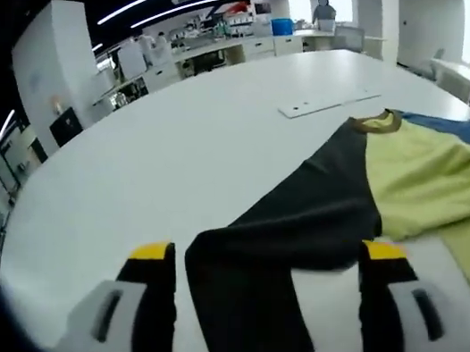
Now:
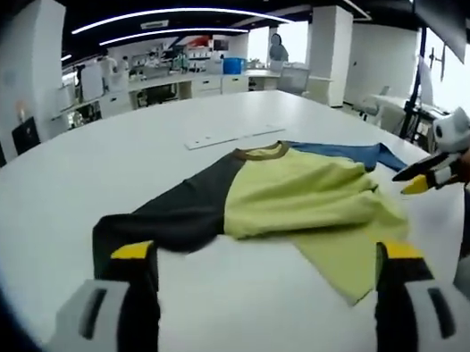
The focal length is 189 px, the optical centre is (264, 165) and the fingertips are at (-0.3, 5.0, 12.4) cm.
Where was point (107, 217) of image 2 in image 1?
[210, 234]
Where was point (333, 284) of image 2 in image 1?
[469, 279]
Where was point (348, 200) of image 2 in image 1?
out of view
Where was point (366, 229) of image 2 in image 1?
out of view
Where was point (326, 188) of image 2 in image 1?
[451, 172]
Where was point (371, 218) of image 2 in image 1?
out of view
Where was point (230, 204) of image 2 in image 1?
[378, 194]
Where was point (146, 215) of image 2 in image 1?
[270, 224]
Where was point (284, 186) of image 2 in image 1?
[423, 169]
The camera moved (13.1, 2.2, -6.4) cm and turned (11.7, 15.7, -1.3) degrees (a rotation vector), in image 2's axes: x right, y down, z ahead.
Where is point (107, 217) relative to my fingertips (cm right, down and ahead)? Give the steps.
Match in image 1: (210, 234)
Lens distortion: too large to triangulate
Depth by eye ≈ 20.0 cm
Right of the camera ≈ -23.3 cm
Down from the camera ≈ 7.7 cm
From the fingertips = (right, down, depth) - fingertips = (-23.3, 7.7, 20.0) - (-0.3, 5.0, 12.4) = (-23.0, 2.7, 7.6) cm
Between the fingers? no
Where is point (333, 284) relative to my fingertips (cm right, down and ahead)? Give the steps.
Match in image 1: (469, 279)
Lens distortion: too large to triangulate
Depth by eye ≈ 17.7 cm
Right of the camera ≈ 8.0 cm
Down from the camera ≈ 13.8 cm
From the fingertips = (right, down, depth) - fingertips = (8.0, 13.8, 17.7) - (-0.3, 5.0, 12.4) = (8.3, 8.8, 5.3) cm
Between the fingers? no
